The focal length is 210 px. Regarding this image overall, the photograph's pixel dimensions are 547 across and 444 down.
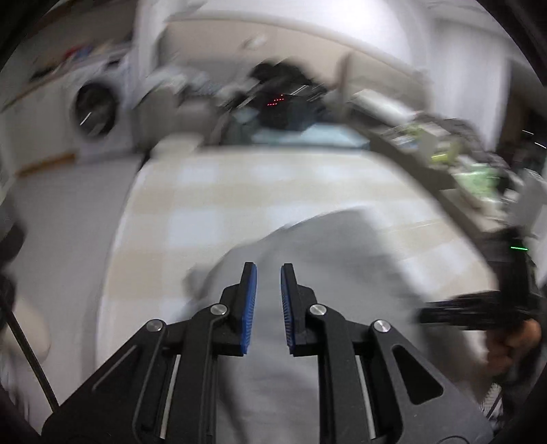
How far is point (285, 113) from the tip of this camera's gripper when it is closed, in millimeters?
986

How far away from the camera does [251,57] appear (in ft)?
5.94

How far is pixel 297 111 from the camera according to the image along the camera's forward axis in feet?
3.20

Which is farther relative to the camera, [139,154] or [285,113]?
[139,154]

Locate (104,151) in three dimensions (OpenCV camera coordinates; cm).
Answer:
(-151.4, -60.1, 145.0)

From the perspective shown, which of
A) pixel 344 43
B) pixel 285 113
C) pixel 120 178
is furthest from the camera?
pixel 344 43

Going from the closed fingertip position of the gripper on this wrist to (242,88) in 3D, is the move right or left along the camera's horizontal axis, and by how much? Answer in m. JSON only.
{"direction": "left", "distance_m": 0.188}

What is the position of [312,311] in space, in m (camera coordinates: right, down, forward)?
(0.018, 0.038, 0.077)

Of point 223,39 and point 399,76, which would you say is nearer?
point 223,39

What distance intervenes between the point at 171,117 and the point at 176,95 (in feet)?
0.61

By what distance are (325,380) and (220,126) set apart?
1651mm

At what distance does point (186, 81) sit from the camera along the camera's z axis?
132.6 cm

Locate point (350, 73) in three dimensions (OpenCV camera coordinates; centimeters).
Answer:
(104.4, -181.6, 209.1)

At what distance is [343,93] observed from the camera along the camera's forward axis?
227.0cm

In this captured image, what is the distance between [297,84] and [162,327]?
162.2 cm

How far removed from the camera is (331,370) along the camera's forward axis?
0.159 feet

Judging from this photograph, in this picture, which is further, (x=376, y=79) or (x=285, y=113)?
(x=376, y=79)

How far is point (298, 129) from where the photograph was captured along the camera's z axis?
108.3cm

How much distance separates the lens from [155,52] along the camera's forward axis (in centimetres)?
120.8

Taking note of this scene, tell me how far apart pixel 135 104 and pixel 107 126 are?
0.45m

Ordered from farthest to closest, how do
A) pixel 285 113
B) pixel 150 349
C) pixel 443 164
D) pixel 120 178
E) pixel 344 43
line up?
pixel 344 43, pixel 120 178, pixel 285 113, pixel 443 164, pixel 150 349

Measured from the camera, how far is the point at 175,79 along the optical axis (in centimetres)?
123.8

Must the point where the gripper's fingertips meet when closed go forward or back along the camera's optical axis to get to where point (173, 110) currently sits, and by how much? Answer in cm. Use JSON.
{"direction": "forward", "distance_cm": 119.2}

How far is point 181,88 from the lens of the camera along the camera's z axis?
133.6cm

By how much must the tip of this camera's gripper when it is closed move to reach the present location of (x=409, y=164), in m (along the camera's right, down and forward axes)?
(0.537, -0.231, 0.527)

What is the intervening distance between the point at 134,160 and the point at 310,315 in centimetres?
193.7

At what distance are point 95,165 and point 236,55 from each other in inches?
70.46
